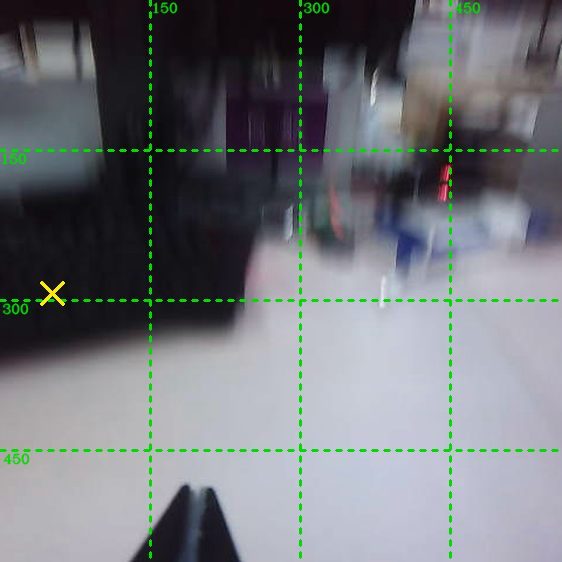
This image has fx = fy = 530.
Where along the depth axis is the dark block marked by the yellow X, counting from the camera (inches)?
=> 17.0 in.
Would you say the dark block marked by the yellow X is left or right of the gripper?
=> Left.
